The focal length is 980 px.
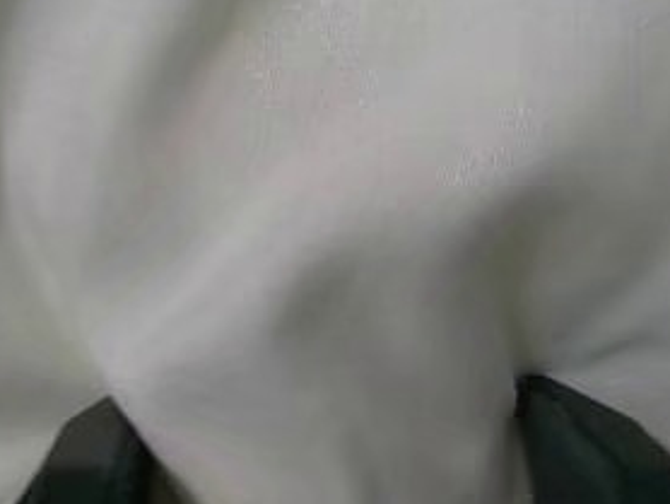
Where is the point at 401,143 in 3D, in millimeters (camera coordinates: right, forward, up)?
(5, 82, 9)

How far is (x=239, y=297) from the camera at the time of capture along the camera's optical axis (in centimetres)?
8.3

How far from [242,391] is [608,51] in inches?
1.64

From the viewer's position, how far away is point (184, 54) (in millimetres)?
80

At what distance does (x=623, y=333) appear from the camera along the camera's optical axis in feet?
0.325

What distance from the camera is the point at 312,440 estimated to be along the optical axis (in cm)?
8.8

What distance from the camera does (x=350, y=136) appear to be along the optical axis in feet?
0.270

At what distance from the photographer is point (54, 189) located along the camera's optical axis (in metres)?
0.083

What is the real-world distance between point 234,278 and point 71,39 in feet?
0.079

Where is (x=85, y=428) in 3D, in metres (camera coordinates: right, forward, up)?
(-0.022, 0.084, -0.016)

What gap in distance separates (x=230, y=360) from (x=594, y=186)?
0.114 ft

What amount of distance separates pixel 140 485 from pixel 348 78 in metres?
0.039

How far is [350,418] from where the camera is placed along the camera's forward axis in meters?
0.088

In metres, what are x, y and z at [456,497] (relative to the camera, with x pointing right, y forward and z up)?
(0.011, 0.096, -0.024)

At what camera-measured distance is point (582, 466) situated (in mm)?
87

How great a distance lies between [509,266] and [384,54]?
0.073ft

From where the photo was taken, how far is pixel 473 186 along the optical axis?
0.271 feet
